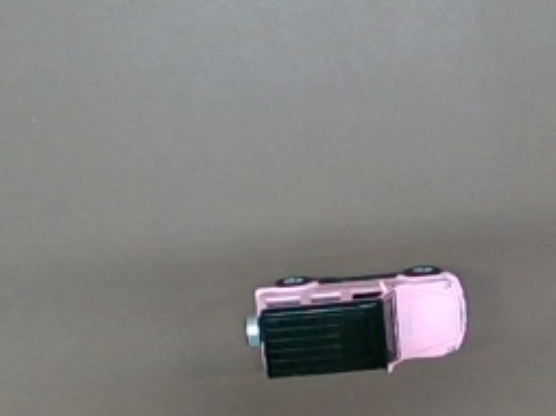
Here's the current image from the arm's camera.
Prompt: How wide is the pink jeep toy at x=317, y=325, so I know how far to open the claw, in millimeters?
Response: My estimate is 50 millimeters.

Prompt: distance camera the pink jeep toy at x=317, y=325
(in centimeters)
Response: 45.6 centimeters from the camera.

